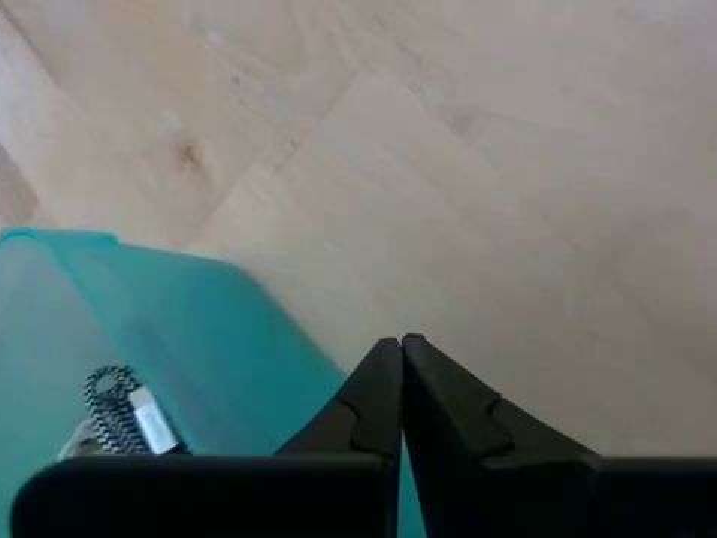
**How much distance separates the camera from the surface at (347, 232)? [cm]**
14.7 cm

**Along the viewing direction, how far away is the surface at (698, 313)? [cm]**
11.0 cm

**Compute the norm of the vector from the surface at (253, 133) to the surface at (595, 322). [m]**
0.117 m

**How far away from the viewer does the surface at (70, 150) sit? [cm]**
19.9 cm

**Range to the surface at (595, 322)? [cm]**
12.0 cm

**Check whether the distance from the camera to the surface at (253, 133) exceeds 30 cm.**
no

